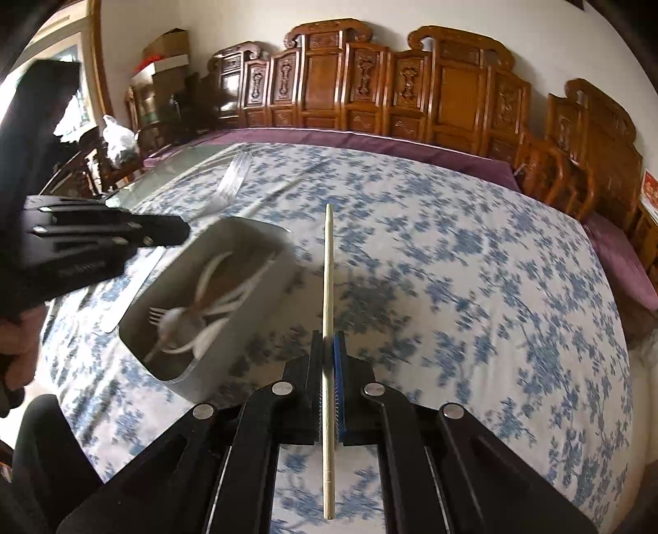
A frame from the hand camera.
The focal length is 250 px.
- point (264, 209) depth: 419 mm
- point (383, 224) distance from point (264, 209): 203 mm
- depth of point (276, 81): 1153 mm
